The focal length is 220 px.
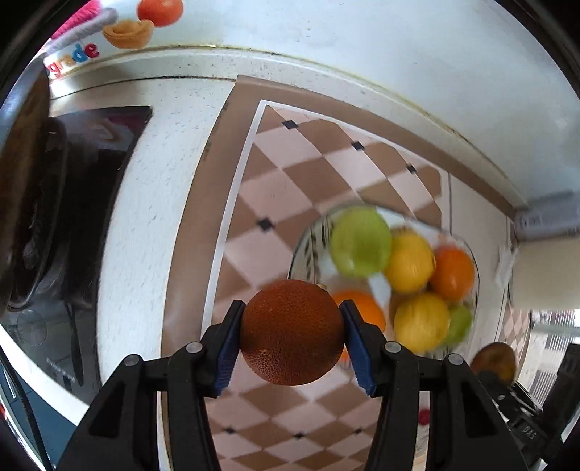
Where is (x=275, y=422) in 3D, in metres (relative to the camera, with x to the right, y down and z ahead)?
(-0.019, 0.202, 0.196)

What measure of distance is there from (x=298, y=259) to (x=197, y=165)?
13.9 centimetres

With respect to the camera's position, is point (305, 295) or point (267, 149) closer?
point (305, 295)

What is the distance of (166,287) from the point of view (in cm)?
18.9

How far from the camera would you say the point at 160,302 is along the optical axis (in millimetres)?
187

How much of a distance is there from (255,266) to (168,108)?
218 mm

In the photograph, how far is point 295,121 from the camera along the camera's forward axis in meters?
0.23

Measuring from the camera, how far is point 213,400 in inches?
7.32

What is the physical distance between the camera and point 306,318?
0.09 meters

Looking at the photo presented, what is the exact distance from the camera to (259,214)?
212mm

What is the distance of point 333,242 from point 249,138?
5.58 inches

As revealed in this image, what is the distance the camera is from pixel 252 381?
0.20m

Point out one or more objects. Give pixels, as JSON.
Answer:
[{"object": "glass bowl", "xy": [307, 243]}, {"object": "pan", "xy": [47, 225]}, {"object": "white appliance", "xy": [547, 261]}]

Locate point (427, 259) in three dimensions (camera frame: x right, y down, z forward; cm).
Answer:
(12.2, 1.2, 17.4)

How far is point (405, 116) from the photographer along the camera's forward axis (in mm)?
231

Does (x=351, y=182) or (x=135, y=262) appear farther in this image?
(x=351, y=182)

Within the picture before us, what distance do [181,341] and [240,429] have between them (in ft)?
0.42
